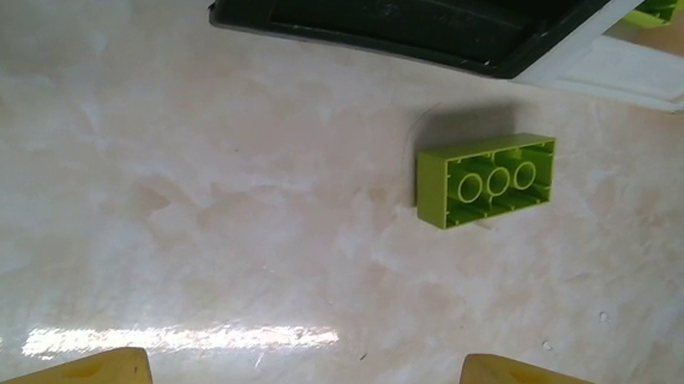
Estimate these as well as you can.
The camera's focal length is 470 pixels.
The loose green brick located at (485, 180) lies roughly 14.4 cm from the fingertips.
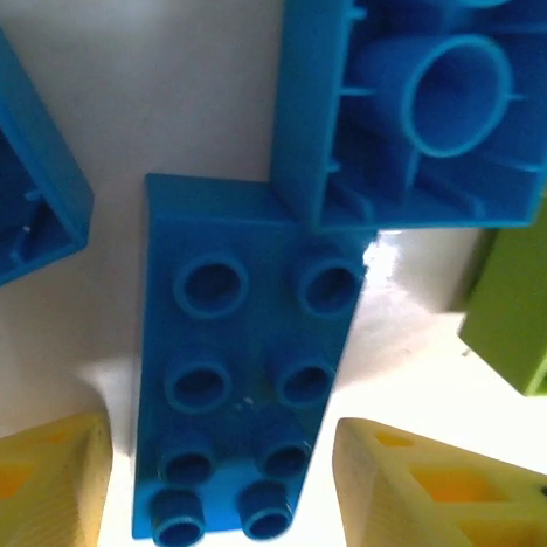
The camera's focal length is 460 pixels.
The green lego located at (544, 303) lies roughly 6.3 cm from the fingertips.
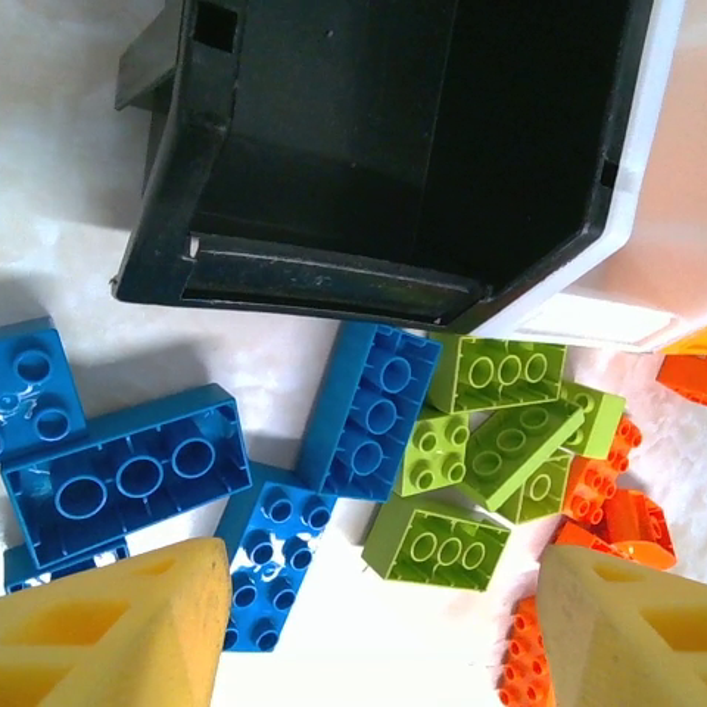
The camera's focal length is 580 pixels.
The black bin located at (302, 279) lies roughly 9.0 cm from the fingertips.
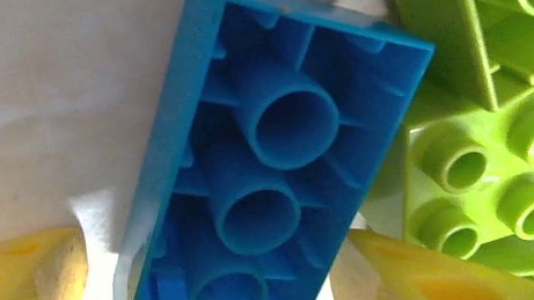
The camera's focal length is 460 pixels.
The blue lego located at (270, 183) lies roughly 3.3 cm from the fingertips.
